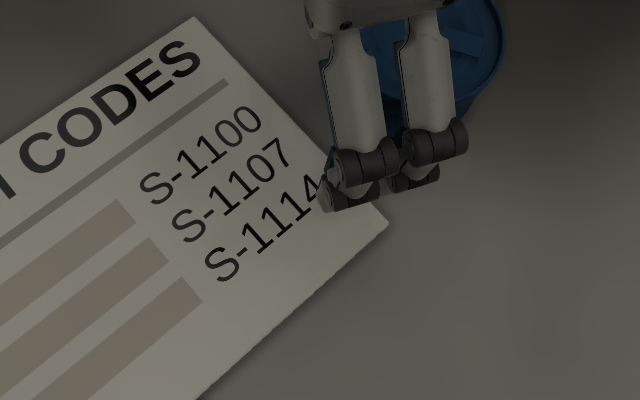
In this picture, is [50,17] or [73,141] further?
[50,17]

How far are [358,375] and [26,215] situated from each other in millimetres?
199

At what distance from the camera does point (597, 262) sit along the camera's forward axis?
0.32 metres

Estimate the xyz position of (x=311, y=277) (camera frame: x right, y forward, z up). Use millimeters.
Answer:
(-5, 292, -43)

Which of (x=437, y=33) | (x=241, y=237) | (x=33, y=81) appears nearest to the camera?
(x=437, y=33)

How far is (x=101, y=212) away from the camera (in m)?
0.29

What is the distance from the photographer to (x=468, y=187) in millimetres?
322

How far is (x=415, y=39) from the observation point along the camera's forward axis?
0.18m

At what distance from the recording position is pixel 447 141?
0.19 meters

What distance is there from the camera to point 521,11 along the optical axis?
36.4cm

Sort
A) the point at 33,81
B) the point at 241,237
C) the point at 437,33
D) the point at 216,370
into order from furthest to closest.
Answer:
the point at 33,81 → the point at 241,237 → the point at 216,370 → the point at 437,33

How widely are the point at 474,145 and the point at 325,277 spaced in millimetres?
126

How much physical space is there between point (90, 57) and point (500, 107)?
0.26 meters

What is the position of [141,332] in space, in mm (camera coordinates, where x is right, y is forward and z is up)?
(-93, 276, -69)

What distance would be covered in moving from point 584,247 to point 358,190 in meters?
0.18

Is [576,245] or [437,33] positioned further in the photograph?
[576,245]

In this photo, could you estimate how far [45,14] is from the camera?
1.083 feet

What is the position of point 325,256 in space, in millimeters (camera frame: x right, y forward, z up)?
(3, 297, -32)

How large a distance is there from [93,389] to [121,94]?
16.5cm

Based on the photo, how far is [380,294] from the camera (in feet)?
0.97

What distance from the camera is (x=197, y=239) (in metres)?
0.29

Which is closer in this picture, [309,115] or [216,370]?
[216,370]
